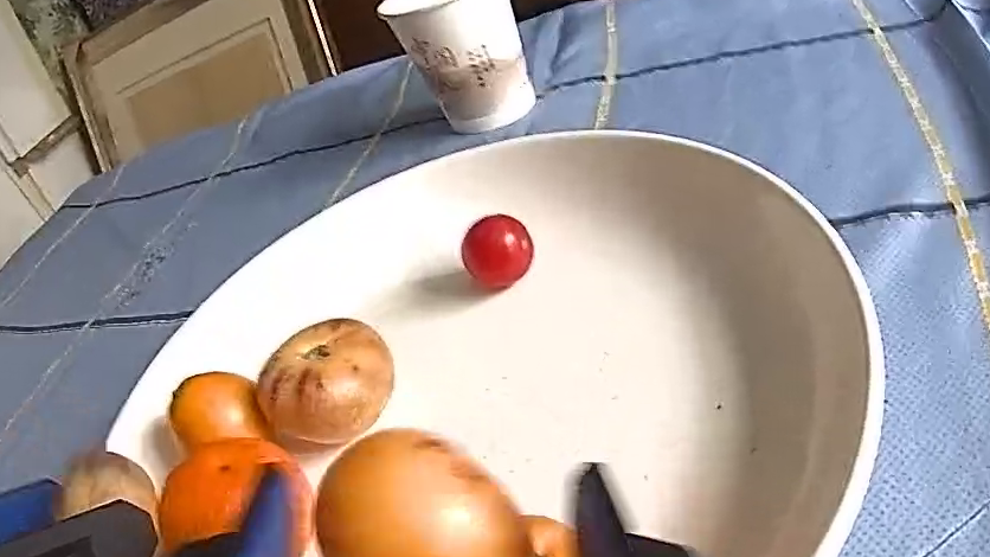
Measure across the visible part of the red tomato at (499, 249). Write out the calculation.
Real size ≈ 2.6 cm
Opposite edges: (468, 272), (526, 230)
Apparent size = √((526 - 468)² + (272 - 230)²) = 72 px
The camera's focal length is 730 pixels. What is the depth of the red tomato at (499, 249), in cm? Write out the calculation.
Depth = focal length · real size / apparent size = 730 · 2.6 / 72 = 26.4 cm
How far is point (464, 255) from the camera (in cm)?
27.1
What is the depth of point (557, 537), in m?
0.147
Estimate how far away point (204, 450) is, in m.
0.202
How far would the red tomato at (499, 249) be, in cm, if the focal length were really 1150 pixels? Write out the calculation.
Depth = focal length · real size / apparent size = 1150 · 2.6 / 72 = 41.5 cm
